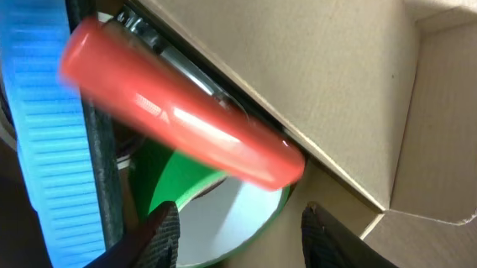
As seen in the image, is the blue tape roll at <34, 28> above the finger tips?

Yes

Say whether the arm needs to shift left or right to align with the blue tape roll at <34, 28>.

Left

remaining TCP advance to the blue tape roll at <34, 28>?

~1 centimetre

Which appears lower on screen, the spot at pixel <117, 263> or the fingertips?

The spot at pixel <117, 263>

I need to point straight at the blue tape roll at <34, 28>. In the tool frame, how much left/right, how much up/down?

Left by 2.4 inches and up by 2.4 inches

